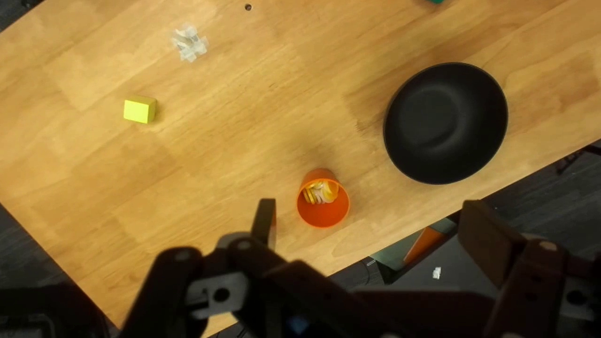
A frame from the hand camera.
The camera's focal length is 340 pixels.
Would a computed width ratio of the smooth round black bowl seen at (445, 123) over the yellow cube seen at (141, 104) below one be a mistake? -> Yes
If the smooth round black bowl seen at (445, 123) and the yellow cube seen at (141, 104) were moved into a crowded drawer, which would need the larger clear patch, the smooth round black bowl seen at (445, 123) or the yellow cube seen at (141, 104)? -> The smooth round black bowl
